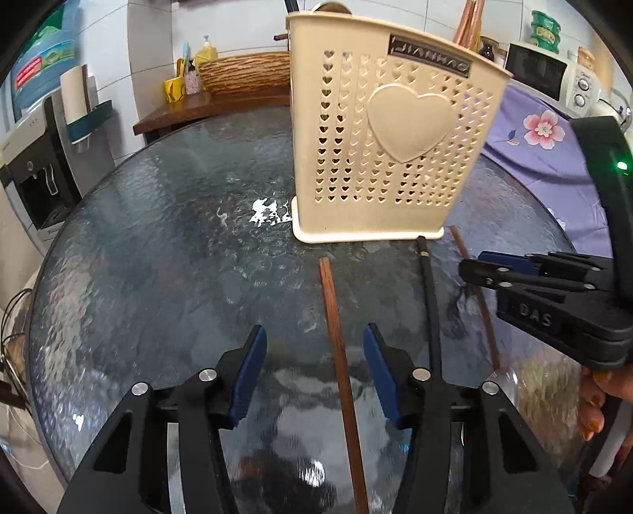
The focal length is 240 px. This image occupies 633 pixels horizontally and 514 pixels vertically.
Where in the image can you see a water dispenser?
(35, 158)

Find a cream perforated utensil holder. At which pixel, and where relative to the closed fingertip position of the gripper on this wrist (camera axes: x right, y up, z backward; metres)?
[387, 146], offset (0.043, 0.105, 0.003)

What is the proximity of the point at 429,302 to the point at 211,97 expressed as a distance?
88.0cm

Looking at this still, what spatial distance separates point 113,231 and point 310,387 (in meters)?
0.249

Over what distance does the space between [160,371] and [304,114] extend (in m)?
0.169

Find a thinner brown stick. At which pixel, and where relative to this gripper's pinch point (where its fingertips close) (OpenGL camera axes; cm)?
(486, 320), offset (13.0, -0.7, -1.8)

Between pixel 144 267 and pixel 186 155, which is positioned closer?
pixel 144 267

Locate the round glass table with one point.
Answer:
(158,245)

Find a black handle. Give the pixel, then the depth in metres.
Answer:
[431, 308], 0.151 metres

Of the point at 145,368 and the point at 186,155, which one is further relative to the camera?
the point at 186,155

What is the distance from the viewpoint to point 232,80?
53.7 cm

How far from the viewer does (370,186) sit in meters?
0.153

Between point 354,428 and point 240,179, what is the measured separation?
0.832ft

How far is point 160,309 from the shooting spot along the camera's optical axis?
14.3 cm

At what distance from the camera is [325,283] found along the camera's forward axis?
0.164 metres

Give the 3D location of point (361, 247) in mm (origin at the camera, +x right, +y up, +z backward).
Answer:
(35, 14, -188)

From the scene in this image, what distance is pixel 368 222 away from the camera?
0.587ft

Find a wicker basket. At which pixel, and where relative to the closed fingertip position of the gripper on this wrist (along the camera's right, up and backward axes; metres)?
(245, 75), offset (-0.207, 0.593, -0.397)

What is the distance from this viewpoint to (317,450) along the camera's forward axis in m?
0.097

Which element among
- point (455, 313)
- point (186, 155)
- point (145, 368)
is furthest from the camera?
point (186, 155)

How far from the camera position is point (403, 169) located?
142 millimetres

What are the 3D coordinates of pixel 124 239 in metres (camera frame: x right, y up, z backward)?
(-0.191, 0.027, -0.184)

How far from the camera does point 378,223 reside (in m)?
0.181
